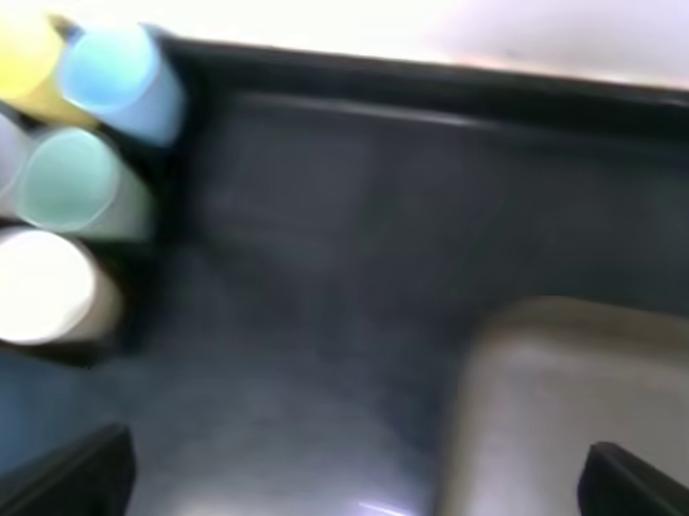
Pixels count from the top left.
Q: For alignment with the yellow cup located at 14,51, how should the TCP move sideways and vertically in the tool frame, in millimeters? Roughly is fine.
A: left: 264 mm, up: 48 mm
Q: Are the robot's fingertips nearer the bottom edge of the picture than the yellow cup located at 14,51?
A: yes
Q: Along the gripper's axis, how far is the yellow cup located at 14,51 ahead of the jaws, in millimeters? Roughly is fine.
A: 336 mm
